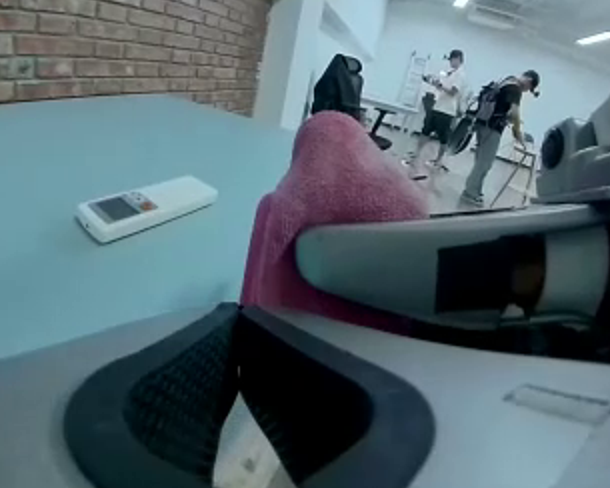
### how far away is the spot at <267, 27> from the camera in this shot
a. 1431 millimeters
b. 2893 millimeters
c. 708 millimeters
a. 1431 millimeters

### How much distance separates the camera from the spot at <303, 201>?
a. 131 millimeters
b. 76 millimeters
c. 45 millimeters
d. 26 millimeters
a. 131 millimeters

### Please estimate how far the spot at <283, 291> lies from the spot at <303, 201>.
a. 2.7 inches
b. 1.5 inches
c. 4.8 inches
b. 1.5 inches

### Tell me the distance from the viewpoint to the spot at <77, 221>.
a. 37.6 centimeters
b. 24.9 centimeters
b. 24.9 centimeters

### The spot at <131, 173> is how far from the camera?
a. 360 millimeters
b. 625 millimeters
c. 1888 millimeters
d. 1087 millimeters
a. 360 millimeters

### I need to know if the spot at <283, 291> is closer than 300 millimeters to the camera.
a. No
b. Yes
b. Yes

